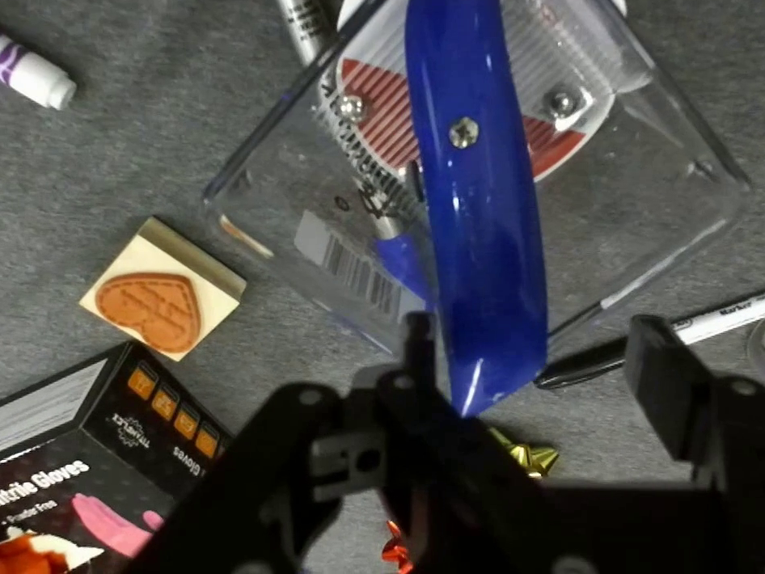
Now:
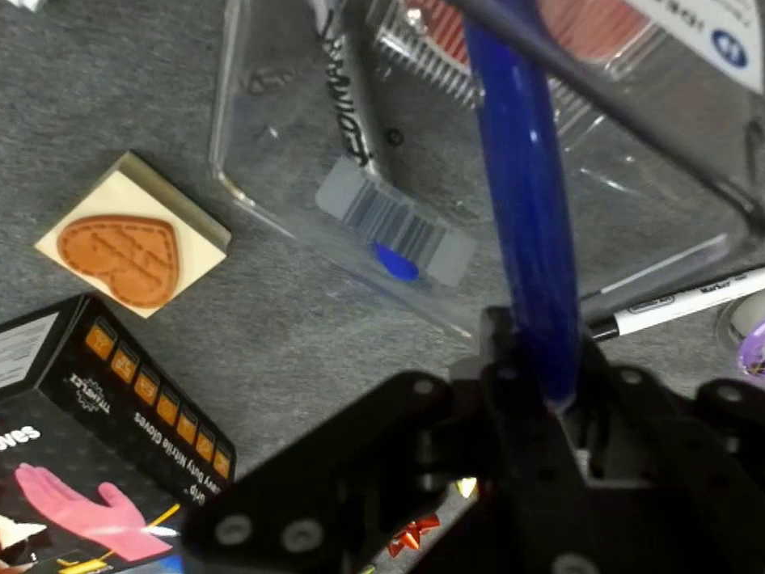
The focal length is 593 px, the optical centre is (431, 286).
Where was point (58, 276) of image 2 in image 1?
[106, 326]
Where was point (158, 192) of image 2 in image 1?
[176, 250]
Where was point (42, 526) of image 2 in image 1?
[100, 550]
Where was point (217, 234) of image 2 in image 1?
[232, 283]
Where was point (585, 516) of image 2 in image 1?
on the gripper
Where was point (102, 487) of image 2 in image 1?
[146, 515]
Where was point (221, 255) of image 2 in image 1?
[235, 302]
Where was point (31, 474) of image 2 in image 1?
[85, 503]
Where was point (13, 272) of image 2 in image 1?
[70, 325]
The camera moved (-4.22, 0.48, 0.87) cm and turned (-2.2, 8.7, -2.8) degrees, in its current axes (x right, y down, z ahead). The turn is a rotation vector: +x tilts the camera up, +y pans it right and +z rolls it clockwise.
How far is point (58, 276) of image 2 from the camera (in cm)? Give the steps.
In image 1: (106, 326)
Lens distortion: small
Corrected for the turn = (106, 326) rotated by (2.2, -8.7, 2.8) degrees = (-23, 286)
Parallax in x = -23 - 58 = -81 px
Pixels from centre = -23 - 431 = -454 px
Depth = (focal length · move right - pixels from centre · move ahead) / parallax = (593 · (-4.22) - (-454) · 0.87) / (-81) = (-2502.46 - (-394.98)) / (-81) = -2107.48 / (-81) = 26.0 cm
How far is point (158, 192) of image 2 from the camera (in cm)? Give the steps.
In image 1: (176, 250)
Lens distortion: small
Corrected for the turn = (176, 250) rotated by (2.2, -8.7, 2.8) degrees = (63, 207)
Parallax in x = 63 - 158 = -95 px
Pixels from centre = 63 - 431 = -368 px
Depth = (focal length · move right - pixels from centre · move ahead) / parallax = (593 · (-4.22) - (-368) · 0.87) / (-95) = (-2502.46 - (-320.16)) / (-95) = -2182.3 / (-95) = 23.0 cm
